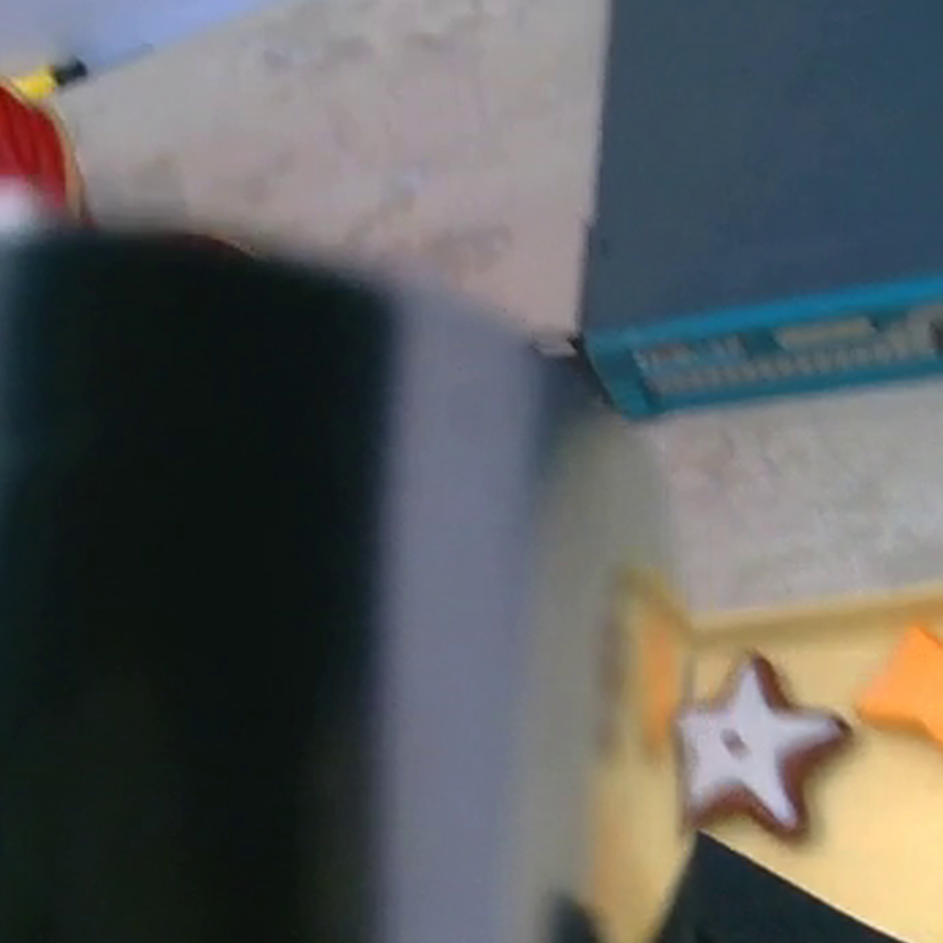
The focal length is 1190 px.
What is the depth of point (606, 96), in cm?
36.8
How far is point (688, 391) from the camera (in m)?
0.35
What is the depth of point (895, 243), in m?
0.30
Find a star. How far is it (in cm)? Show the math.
Location: (750, 734)
Edge pixels: (680, 719), (807, 776)
Span in the image = √((807 − 680)² + (776 − 719)²) = 139 px
True span ≈ 3.5 cm
Depth = focal length × true span / span in the image = 1190 × 3.5 / 139 = 30.0 cm
